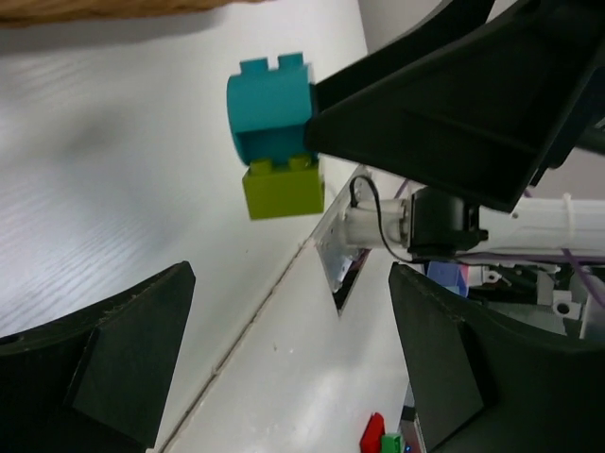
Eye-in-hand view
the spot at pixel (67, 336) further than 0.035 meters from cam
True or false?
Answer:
true
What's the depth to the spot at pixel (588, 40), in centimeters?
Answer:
about 11.1 centimeters
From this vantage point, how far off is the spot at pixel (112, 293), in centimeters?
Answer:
about 21.6 centimeters
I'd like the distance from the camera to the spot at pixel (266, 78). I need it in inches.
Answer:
about 5.4 inches
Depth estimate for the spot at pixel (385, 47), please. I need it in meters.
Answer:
about 0.184 meters
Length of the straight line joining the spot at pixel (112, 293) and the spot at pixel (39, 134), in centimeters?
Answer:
about 9.3 centimeters
